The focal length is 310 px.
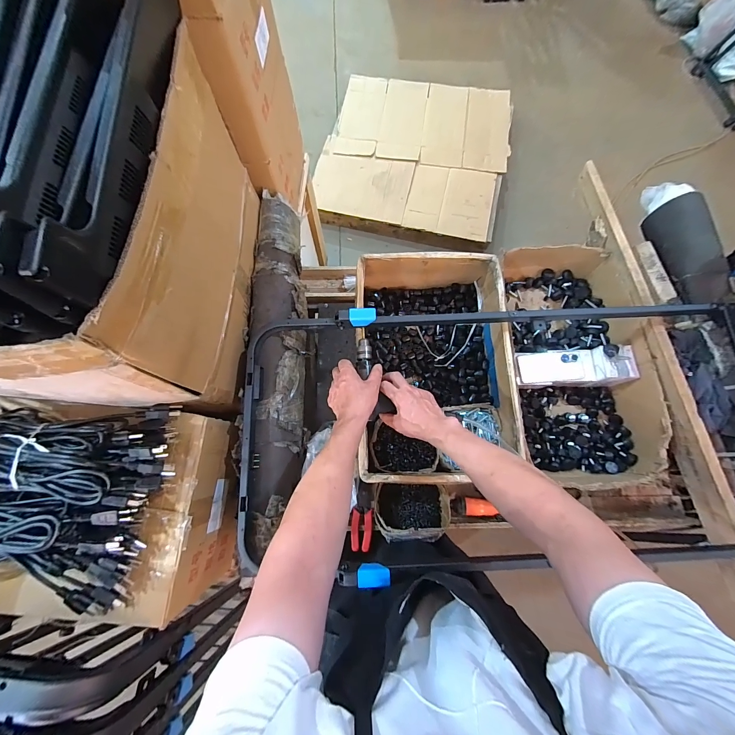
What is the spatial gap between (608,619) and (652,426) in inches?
24.58

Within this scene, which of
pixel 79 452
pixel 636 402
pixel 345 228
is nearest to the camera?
pixel 79 452

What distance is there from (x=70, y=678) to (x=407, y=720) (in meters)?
0.467

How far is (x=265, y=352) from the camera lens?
0.689 metres

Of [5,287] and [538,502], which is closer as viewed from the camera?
[5,287]

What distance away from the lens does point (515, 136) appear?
2101mm

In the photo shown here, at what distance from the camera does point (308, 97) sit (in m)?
1.950

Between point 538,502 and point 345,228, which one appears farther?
point 345,228

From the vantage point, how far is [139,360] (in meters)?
0.411

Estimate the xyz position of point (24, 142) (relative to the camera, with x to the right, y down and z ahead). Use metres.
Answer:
(-0.319, -0.210, 0.292)

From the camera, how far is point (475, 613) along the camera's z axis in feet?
1.037

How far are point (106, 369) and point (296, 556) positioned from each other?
335mm

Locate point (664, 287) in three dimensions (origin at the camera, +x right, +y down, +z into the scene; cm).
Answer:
(76.0, -20.4, 80.4)

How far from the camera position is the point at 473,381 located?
0.816 m

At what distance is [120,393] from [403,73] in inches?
96.18

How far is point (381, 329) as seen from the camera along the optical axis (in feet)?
2.821

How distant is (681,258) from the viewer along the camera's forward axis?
794mm

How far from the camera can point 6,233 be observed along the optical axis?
24.5cm

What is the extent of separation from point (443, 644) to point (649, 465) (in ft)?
2.242

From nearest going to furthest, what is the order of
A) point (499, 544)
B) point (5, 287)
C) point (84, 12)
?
point (5, 287) < point (84, 12) < point (499, 544)

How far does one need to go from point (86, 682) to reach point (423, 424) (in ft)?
1.950

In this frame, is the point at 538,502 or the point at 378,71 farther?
the point at 378,71

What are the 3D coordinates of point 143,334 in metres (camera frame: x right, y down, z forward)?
(-0.287, -0.042, 0.402)
